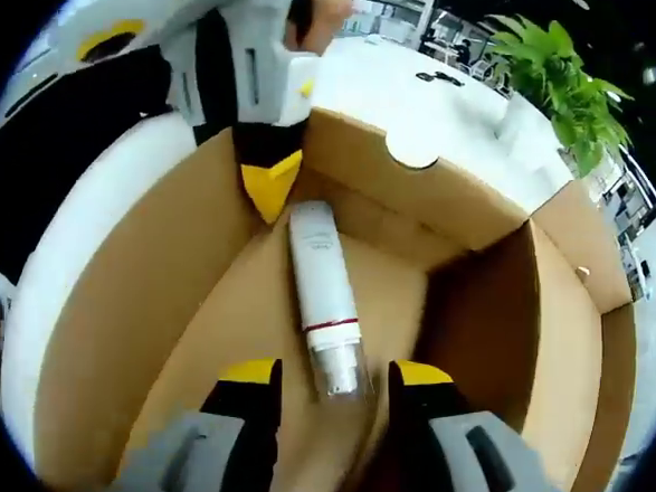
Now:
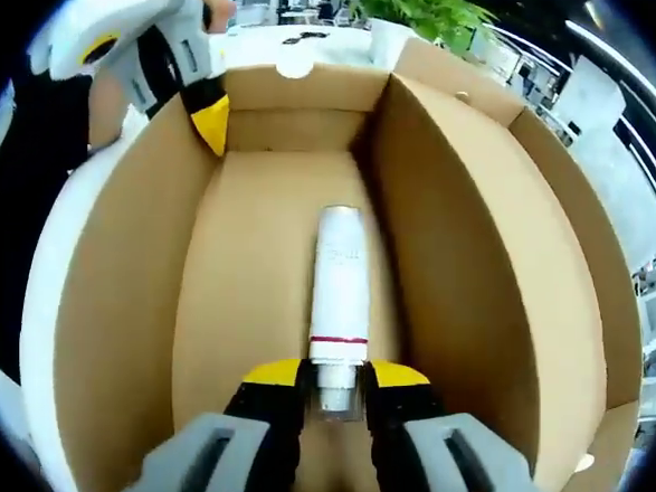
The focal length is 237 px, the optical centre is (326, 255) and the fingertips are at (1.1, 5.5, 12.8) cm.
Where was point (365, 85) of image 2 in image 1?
[490, 221]
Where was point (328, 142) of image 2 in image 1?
[409, 255]
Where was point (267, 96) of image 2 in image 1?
[361, 171]
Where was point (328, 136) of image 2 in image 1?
[412, 250]
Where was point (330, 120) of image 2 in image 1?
[424, 237]
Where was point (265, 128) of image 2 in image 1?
[344, 203]
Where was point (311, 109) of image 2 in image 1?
[409, 215]
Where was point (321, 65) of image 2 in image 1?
[445, 167]
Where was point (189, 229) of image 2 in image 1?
[209, 288]
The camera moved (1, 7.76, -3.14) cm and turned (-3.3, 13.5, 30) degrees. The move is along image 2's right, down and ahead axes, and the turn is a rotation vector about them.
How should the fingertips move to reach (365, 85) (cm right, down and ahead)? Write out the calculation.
Same point in image 1: (490, 221)
Lens distortion: too large to triangulate
Depth by eye ~ 15.4 cm
Right of the camera ~ 3.2 cm
Down from the camera ~ -13.9 cm
Offset = (right, down, depth) - fingertips = (3.2, -13.9, 15.4) - (1.1, 5.5, 12.8) = (2.1, -19.4, 2.6) cm
Is that point where the fingertips would close? no
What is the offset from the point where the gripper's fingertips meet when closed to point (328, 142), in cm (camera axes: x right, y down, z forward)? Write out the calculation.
Same point in image 1: (409, 255)
Lens distortion: too large to triangulate
Depth by eye ~ 20.7 cm
Right of the camera ~ 0.2 cm
Down from the camera ~ -10.8 cm
Offset = (right, down, depth) - fingertips = (0.2, -10.8, 20.7) - (1.1, 5.5, 12.8) = (-0.9, -16.3, 7.9) cm
Is that point where the fingertips would close? no
